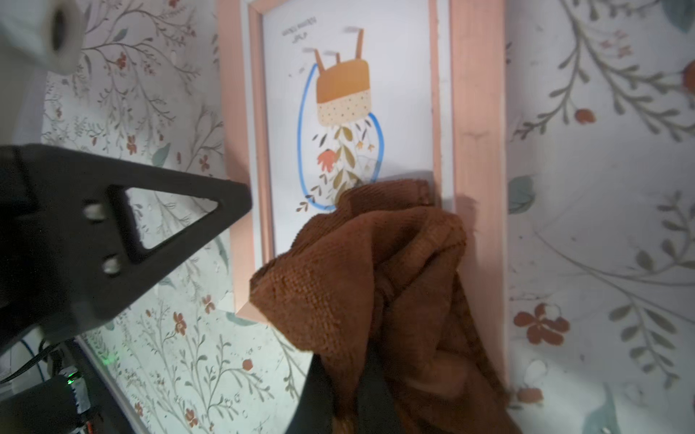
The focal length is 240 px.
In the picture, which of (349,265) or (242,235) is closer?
(349,265)

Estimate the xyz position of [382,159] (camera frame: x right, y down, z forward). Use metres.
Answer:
(0.019, -0.026, 0.124)

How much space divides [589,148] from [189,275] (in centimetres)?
26.1

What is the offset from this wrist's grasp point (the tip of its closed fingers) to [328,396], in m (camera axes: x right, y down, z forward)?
(-0.005, -0.003, -0.028)

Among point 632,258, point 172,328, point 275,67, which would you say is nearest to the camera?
point 632,258

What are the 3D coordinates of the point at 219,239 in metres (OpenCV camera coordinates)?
(-0.095, 0.019, 0.185)

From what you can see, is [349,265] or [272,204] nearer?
[349,265]

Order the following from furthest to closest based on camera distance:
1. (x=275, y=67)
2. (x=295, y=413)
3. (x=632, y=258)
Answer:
(x=275, y=67) > (x=632, y=258) > (x=295, y=413)

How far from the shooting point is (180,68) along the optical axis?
0.196 m

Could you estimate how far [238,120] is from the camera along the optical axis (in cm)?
16.2

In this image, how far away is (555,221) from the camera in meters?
0.096

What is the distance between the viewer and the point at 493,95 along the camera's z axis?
97 millimetres

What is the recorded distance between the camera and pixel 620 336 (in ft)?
0.293

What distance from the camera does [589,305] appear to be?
0.093 m

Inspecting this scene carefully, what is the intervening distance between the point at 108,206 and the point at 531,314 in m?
0.177

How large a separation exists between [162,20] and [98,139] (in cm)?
15.1

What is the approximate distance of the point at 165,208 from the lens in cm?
21.6

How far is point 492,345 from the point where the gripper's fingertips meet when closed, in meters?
0.062

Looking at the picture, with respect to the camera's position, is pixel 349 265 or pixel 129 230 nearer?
pixel 349 265

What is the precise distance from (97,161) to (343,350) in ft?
0.367

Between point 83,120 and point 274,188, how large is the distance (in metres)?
0.296

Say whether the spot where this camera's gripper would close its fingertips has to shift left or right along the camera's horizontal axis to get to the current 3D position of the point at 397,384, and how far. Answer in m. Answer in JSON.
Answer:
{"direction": "right", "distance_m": 0.018}

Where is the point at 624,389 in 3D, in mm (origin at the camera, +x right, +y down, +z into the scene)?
(104, 61, 90)

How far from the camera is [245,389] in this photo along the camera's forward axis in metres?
0.181

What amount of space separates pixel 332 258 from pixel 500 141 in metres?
0.080

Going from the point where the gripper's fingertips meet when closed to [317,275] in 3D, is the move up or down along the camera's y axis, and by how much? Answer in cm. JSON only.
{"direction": "up", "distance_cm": 3.3}

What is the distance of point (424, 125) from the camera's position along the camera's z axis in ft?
0.374
